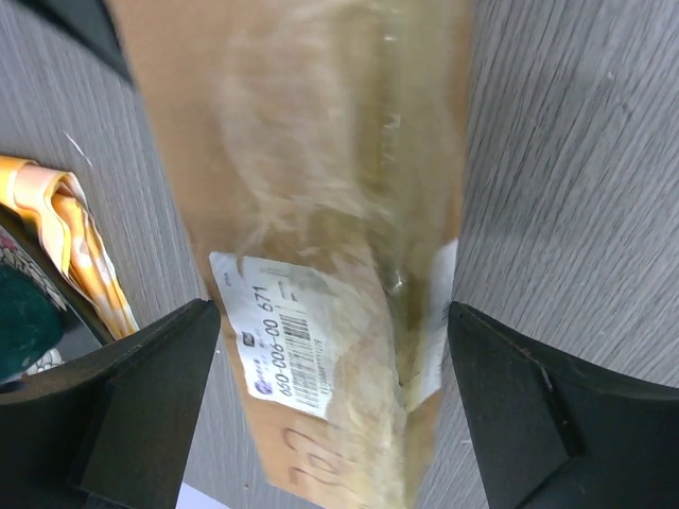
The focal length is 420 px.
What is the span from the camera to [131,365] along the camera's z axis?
0.09 m

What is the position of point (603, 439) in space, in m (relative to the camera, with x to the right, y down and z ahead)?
(0.040, 0.028, 0.063)

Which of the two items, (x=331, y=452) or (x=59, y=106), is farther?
(x=59, y=106)

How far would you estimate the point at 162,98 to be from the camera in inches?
4.27

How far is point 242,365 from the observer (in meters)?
0.15

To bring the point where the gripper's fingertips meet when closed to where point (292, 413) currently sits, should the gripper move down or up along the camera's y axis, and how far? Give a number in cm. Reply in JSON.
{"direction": "down", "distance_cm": 3.9}

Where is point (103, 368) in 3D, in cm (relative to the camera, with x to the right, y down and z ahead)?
(-4.7, 2.2, 8.3)

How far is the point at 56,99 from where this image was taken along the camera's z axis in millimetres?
228

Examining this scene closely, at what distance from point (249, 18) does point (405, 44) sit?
0.112 ft

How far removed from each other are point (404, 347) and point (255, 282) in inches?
1.93

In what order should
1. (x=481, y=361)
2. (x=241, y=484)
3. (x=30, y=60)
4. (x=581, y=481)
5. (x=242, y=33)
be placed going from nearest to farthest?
(x=581, y=481) < (x=242, y=33) < (x=481, y=361) < (x=30, y=60) < (x=241, y=484)

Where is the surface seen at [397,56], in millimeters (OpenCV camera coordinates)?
(12, -42, 87)

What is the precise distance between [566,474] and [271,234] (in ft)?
0.28

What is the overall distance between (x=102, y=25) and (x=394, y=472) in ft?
0.61

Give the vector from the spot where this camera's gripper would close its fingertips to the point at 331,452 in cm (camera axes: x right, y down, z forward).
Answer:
(0.0, 5.5, 0.6)

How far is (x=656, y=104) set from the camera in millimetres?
125

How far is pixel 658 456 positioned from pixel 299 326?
93mm

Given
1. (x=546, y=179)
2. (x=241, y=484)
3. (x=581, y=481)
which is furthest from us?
(x=241, y=484)

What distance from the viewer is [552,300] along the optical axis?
175 millimetres

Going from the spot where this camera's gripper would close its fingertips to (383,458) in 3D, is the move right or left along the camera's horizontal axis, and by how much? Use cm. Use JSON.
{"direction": "right", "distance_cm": 1.9}

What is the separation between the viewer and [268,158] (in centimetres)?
10.5

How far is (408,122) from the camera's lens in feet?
0.31

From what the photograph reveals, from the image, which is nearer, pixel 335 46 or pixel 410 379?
pixel 335 46

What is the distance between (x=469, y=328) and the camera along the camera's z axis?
12.4 cm

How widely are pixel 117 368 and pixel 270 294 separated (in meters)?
0.05

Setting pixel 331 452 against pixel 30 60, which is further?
pixel 30 60

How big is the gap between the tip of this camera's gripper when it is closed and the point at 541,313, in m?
0.10
